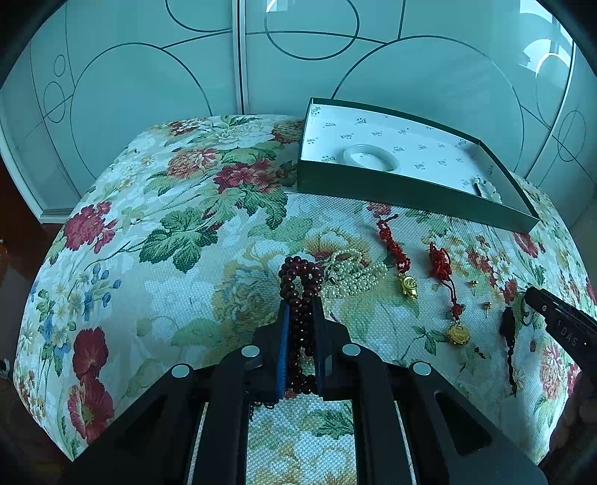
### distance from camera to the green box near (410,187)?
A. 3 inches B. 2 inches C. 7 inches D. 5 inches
C

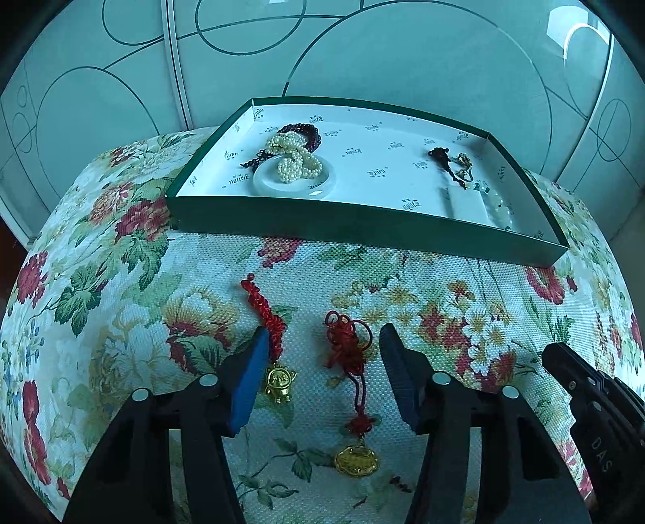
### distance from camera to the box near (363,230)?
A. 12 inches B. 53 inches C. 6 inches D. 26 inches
C

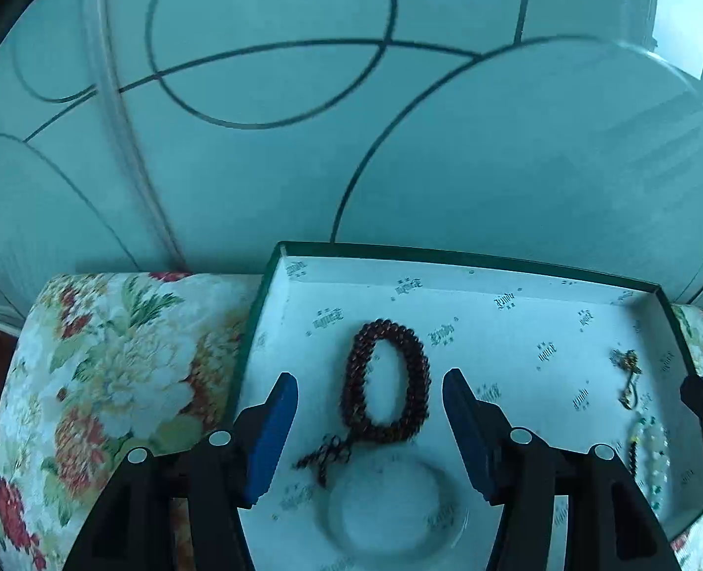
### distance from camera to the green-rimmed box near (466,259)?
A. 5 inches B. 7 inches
B

